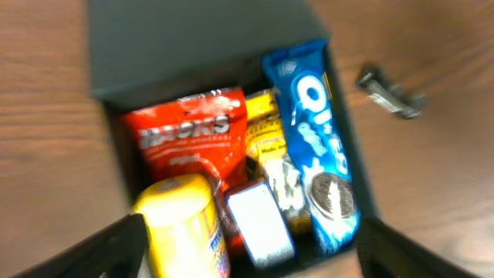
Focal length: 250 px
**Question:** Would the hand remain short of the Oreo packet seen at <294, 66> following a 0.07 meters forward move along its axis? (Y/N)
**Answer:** Y

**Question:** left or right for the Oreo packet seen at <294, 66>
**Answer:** To center on the Oreo packet seen at <294, 66>, the arm must translate right.

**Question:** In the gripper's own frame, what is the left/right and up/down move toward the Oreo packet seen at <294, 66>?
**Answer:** To center the Oreo packet seen at <294, 66> on the tool axis, the gripper moves 0.037 meters right and 0.036 meters up.

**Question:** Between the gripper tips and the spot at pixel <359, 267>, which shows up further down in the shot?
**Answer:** In the shot, the spot at pixel <359, 267> appears further down.

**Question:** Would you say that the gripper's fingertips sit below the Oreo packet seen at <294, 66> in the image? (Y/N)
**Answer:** Y.

